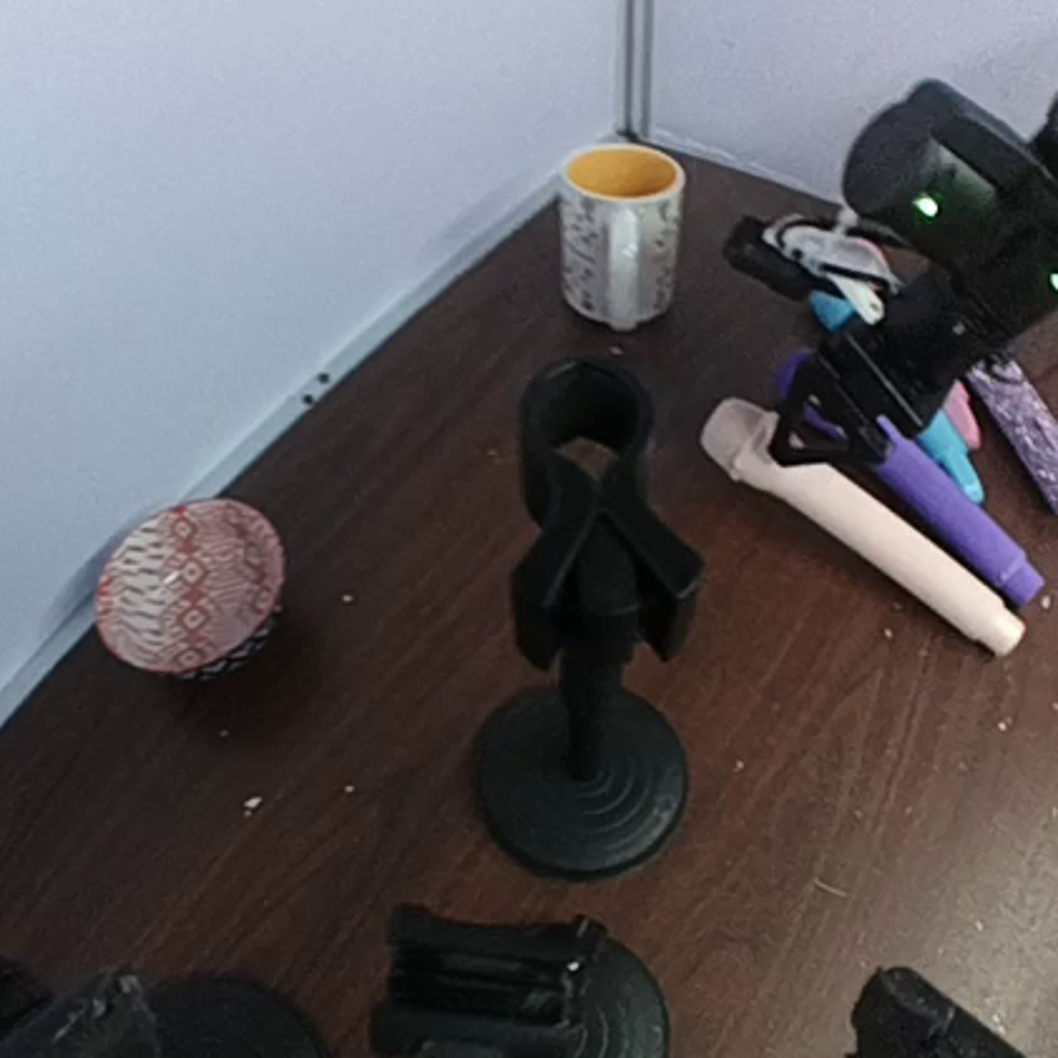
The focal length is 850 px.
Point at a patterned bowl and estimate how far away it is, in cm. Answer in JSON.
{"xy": [187, 596], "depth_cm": 50.4}
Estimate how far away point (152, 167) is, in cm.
42.9
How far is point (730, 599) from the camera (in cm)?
49.5
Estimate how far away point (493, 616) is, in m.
0.50
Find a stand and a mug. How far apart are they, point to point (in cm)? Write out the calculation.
Stand: pixel (579, 760), depth ≈ 40.0 cm
Mug: pixel (629, 282), depth ≈ 58.6 cm
Difference across the image ≈ 31.2 cm
Depth difference = 58.6 - 40.0 = 18.6 cm
Distance = √(difference across the image² + depth difference²) = √(31.2² + 18.6²) = 36.3 cm
